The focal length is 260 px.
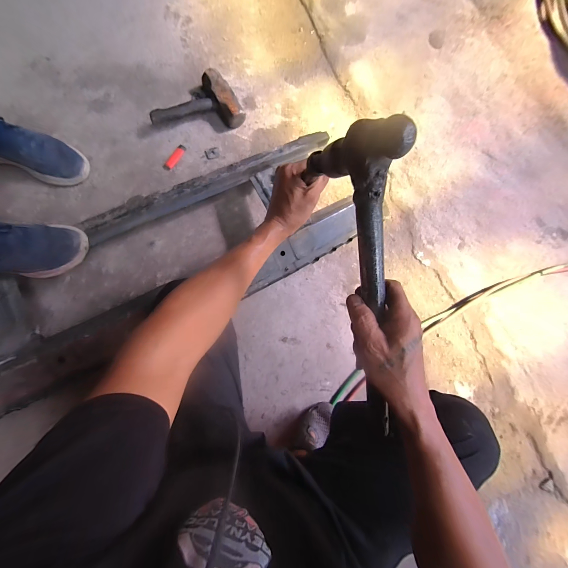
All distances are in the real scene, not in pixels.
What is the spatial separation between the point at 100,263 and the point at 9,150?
1.042 feet

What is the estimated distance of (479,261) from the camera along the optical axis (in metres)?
0.81

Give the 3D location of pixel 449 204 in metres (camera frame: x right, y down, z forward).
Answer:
(0.539, -0.260, 0.836)

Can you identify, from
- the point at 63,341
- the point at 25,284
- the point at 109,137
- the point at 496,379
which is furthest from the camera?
the point at 496,379

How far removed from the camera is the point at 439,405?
0.44m

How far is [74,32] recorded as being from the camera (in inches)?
29.74

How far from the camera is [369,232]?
0.860 feet

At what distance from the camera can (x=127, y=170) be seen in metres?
0.74

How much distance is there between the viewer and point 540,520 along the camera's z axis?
31.61 inches

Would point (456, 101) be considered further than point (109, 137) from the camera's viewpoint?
Yes

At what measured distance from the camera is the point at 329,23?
33.82 inches

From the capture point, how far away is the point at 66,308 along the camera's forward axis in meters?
0.68

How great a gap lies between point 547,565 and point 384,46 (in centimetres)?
171.2

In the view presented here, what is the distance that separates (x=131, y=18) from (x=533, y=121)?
128.4cm

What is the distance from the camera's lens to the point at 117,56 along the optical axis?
2.476 feet

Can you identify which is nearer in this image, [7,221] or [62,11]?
[7,221]

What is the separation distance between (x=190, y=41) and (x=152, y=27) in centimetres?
11.6

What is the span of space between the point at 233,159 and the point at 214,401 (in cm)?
68.2

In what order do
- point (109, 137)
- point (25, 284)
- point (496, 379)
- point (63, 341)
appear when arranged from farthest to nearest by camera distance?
point (496, 379)
point (109, 137)
point (25, 284)
point (63, 341)

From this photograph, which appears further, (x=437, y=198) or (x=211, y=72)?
(x=437, y=198)

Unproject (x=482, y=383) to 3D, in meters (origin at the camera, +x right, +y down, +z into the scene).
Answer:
(0.632, 0.316, 0.817)

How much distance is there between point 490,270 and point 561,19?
800 millimetres

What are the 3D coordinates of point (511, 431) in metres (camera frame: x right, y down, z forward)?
(0.722, 0.468, 0.814)
